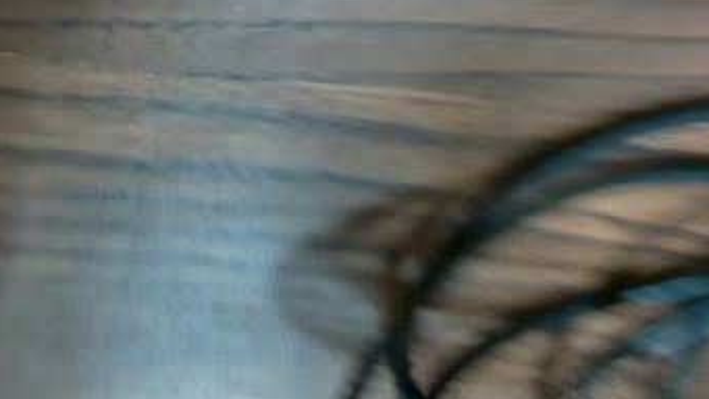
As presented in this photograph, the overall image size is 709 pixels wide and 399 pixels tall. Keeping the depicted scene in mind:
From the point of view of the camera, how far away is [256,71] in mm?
96

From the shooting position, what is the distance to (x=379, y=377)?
13.9 cm

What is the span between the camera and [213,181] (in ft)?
0.343

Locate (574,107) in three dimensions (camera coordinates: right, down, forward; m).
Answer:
(0.035, -0.015, 0.114)

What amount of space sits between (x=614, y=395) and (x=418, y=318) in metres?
0.058

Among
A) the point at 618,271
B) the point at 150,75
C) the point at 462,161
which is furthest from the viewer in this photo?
the point at 618,271

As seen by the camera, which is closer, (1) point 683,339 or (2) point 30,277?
(2) point 30,277

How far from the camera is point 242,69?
96mm

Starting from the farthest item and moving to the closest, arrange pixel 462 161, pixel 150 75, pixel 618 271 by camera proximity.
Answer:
pixel 618 271
pixel 462 161
pixel 150 75

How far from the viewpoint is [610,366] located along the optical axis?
6.07 inches

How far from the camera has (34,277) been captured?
0.348 ft

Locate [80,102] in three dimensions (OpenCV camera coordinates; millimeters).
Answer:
(-39, -14, 92)

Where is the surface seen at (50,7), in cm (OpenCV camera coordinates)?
(-4.0, -2.5, 8.4)

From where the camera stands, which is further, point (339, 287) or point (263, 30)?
point (339, 287)

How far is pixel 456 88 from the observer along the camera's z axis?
0.106 m

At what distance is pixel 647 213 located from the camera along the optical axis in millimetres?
131

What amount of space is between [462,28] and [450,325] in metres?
0.060

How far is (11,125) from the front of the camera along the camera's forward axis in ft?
0.299

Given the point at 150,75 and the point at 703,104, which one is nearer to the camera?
the point at 150,75

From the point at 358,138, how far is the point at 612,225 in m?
0.054

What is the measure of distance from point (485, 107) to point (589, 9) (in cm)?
2.0

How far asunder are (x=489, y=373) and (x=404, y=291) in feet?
0.107

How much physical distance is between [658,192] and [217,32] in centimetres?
8.4
